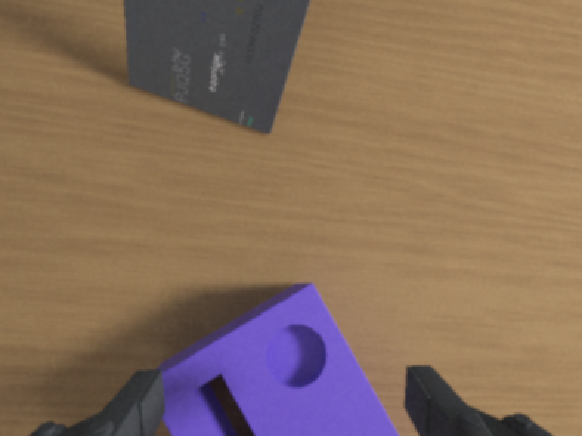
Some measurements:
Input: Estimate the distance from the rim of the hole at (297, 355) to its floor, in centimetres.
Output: 0.9 centimetres
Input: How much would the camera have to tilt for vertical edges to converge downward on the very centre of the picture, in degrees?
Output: 15°
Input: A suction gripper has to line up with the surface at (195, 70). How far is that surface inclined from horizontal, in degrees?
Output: 58°
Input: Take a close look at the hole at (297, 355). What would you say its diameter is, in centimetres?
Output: 3.3 centimetres
